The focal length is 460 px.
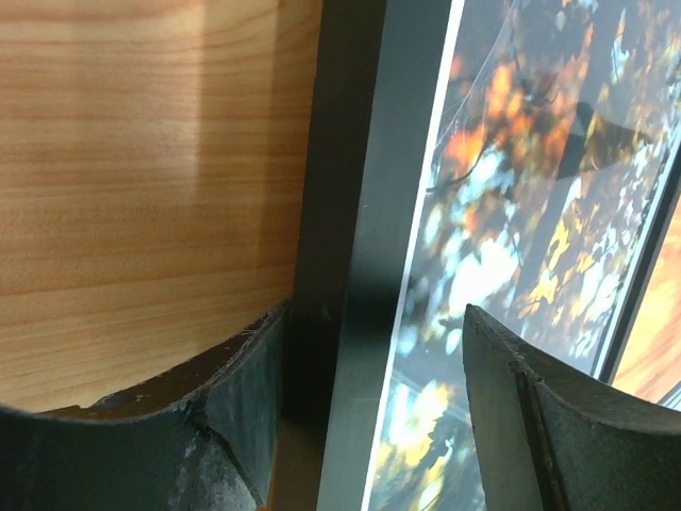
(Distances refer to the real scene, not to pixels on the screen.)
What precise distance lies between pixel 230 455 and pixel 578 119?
0.184 metres

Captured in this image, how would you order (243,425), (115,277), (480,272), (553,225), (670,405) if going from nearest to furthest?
(243,425) → (115,277) → (480,272) → (553,225) → (670,405)

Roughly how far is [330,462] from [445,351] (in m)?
0.062

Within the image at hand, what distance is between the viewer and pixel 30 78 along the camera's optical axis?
0.304 ft

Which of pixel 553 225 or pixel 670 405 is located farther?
pixel 670 405

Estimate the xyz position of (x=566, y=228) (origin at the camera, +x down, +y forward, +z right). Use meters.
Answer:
(-0.013, 0.213, 0.109)

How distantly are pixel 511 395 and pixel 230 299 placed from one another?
82mm

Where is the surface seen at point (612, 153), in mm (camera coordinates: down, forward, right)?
(-52, 223, 139)

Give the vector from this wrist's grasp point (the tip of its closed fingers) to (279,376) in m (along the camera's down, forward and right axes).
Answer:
(0.014, -0.021, -0.029)

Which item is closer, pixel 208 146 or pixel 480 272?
pixel 208 146

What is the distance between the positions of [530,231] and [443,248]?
0.201 ft

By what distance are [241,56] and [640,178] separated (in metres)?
0.255

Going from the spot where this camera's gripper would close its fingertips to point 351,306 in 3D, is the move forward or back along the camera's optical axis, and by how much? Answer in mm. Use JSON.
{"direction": "back", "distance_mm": 30}

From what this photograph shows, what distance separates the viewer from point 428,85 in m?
0.115

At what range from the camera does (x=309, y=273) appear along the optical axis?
0.410 ft

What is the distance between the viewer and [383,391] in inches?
5.56

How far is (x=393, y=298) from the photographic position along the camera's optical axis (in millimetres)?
129

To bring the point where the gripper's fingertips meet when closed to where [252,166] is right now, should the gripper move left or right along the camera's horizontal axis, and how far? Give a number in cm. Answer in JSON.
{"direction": "left", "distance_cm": 3.6}

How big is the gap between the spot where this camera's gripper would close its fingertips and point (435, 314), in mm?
23

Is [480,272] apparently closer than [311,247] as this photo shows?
No

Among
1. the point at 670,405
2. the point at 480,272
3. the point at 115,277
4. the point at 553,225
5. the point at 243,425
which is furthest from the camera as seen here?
the point at 670,405

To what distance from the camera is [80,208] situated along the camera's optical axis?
10.5 centimetres

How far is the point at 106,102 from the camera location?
0.102 metres

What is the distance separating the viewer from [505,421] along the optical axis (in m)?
0.096

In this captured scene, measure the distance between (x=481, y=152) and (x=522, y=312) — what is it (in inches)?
3.73

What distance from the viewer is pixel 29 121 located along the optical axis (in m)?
0.095

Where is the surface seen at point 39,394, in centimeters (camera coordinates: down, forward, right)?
(3.3, 11.3, -7.0)
